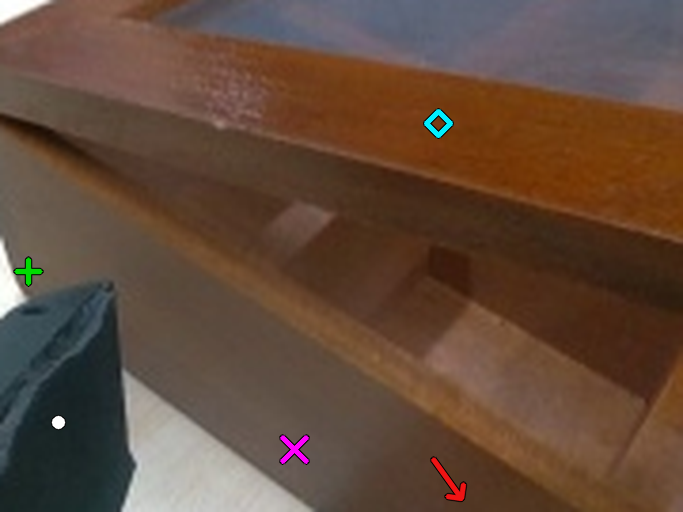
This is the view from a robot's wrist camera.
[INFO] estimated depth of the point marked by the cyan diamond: 0.093 metres
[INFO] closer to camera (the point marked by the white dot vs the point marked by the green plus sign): The point marked by the white dot
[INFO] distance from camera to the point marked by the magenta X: 0.147 metres
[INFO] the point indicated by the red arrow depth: 0.122 metres
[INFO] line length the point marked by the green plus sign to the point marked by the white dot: 0.102 metres
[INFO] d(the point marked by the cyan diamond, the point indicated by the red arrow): 0.059 metres
